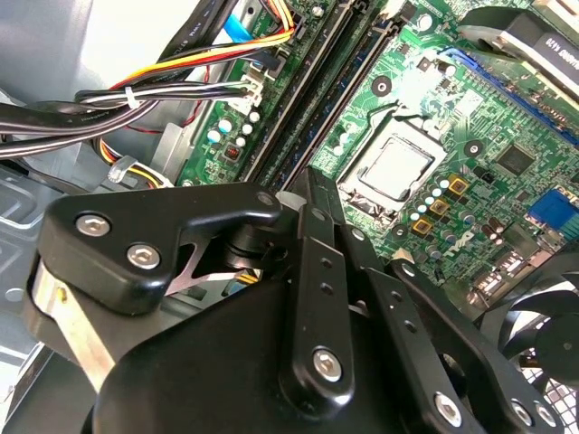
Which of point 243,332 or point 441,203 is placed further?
point 441,203

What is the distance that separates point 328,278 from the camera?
0.299 feet

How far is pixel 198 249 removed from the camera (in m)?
0.10

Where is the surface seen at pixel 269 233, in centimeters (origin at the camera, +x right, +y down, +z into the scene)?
(-0.6, 0.6, 11.5)

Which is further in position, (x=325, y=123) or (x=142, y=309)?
(x=325, y=123)

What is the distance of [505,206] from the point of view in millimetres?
251

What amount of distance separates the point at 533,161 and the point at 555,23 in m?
0.08

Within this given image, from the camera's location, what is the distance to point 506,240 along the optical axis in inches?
10.47

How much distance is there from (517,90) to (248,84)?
0.460ft

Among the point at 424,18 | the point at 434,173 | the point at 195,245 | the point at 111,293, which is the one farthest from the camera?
the point at 434,173

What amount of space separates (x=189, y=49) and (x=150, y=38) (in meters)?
0.08

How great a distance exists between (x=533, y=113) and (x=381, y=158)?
9.1 cm

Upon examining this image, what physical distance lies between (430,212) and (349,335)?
20.0 cm

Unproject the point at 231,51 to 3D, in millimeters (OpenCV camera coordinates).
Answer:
(-25, -72, 156)

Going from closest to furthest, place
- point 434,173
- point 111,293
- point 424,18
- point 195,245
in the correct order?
point 111,293
point 195,245
point 424,18
point 434,173

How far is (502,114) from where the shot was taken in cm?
21.8

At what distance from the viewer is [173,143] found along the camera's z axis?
0.767 ft

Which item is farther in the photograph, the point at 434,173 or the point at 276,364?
the point at 434,173

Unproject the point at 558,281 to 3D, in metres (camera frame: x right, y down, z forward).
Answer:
(0.163, 0.041, 0.214)

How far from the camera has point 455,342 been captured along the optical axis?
0.10 meters

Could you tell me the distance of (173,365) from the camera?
0.198 feet

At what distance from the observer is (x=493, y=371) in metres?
0.09

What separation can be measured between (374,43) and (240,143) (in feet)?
0.30
